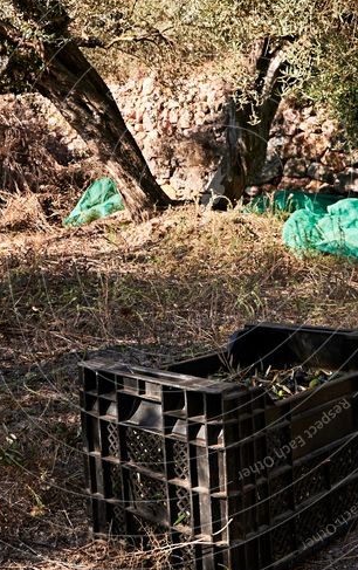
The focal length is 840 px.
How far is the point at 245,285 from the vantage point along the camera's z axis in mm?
6474

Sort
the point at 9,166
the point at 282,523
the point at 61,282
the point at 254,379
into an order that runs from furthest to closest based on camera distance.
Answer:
1. the point at 9,166
2. the point at 61,282
3. the point at 254,379
4. the point at 282,523

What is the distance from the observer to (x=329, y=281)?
641 centimetres

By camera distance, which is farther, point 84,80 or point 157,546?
point 84,80

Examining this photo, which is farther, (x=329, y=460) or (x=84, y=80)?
(x=84, y=80)

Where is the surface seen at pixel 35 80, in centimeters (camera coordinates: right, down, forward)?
(-154, -220, 895)

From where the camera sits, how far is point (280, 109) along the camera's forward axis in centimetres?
1137

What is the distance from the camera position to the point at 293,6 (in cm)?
706

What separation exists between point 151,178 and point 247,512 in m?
7.36

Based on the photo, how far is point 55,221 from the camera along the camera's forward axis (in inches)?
422

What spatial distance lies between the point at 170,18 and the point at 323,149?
10.7 feet

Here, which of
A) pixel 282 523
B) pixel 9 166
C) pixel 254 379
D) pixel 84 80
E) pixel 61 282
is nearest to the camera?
pixel 282 523

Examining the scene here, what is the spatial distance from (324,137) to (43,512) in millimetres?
8676

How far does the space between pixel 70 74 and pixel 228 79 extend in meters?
1.73

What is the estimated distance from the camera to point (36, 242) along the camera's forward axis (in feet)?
29.6

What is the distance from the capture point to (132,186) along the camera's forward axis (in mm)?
9515

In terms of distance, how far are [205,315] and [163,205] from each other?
4037 mm

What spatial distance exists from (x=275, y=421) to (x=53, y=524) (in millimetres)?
1002

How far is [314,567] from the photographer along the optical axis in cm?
285

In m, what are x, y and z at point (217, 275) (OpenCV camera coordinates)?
(0.31, -0.08, 6.85)

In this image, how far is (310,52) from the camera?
25.9ft

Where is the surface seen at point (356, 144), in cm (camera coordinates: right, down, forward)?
(213, -168, 991)
